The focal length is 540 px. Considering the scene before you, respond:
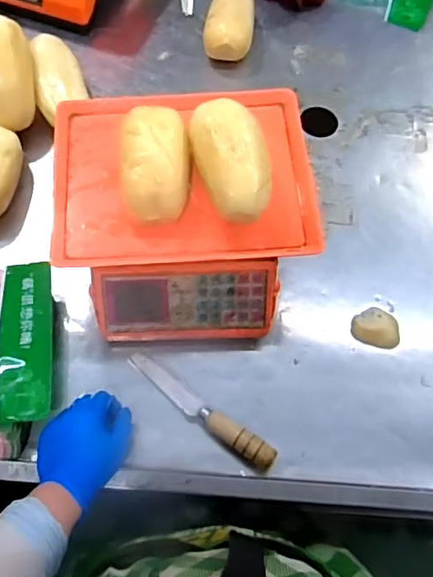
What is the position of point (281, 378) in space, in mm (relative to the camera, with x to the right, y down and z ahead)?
(78, 113, 668)

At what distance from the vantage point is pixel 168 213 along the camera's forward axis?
0.587 m

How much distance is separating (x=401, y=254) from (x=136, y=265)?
1.265 ft

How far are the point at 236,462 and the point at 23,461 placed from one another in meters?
0.245

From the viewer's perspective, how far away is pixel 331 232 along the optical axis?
77.7cm

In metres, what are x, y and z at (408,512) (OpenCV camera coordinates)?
(0.213, 0.252, 0.612)

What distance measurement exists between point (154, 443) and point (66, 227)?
268mm

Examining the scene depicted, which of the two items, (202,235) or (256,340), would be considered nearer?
(202,235)

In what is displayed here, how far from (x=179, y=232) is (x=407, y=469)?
1.241 feet

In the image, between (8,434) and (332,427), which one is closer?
(8,434)

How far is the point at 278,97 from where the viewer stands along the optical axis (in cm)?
70.8

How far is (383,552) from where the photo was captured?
1.496 m

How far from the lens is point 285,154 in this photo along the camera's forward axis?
0.663 m

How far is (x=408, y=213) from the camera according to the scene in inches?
31.74

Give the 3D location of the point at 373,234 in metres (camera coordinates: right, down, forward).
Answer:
(0.218, -0.074, 0.777)

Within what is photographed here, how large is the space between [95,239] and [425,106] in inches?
23.81

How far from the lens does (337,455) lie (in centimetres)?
63.4

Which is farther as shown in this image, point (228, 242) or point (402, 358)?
point (402, 358)

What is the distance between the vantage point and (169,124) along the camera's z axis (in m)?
0.598

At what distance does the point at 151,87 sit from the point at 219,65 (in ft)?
0.386

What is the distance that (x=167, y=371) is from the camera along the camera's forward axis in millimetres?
662
